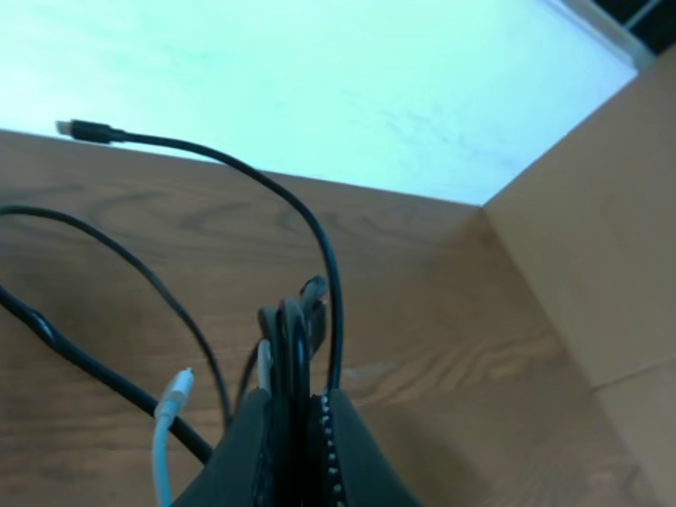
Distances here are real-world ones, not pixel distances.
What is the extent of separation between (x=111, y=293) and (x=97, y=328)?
1.55 inches

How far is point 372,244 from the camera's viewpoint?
0.71 metres

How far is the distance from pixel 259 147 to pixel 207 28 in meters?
0.19

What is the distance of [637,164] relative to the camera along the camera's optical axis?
0.80m

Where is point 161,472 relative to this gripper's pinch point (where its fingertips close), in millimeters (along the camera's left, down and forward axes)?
(129, 137, 249)

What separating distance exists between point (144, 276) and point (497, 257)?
70.8 centimetres

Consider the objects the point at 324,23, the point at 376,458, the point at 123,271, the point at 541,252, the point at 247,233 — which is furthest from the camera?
the point at 541,252

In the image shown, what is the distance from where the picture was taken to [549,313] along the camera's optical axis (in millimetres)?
902

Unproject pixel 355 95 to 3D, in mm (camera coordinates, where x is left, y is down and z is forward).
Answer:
(-22, -205, 596)

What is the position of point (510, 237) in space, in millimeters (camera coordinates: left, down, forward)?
(-350, -33, 967)

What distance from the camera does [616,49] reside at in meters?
0.72

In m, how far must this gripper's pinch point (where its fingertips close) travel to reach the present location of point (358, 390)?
0.45

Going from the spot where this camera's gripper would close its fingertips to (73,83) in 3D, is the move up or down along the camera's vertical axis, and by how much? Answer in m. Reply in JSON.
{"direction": "up", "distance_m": 0.203}

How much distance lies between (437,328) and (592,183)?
421 millimetres

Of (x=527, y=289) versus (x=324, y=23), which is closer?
(x=324, y=23)

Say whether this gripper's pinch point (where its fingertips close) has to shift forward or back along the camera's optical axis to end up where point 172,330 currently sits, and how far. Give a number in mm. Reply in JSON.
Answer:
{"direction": "forward", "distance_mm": 337}

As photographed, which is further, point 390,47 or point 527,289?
point 527,289

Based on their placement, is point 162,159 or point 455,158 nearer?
point 162,159

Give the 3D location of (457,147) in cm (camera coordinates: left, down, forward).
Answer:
(-19.8, -17.9, 78.9)

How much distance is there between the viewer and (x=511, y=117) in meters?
0.78

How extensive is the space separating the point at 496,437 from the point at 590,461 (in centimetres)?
20.9

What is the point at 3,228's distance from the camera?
38.6 cm

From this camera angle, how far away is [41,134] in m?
0.46

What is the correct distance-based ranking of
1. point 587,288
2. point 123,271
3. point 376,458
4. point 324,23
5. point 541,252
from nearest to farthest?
1. point 376,458
2. point 123,271
3. point 324,23
4. point 587,288
5. point 541,252

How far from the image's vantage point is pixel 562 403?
764mm

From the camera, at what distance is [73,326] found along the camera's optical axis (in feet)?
1.24

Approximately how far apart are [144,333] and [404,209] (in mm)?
532
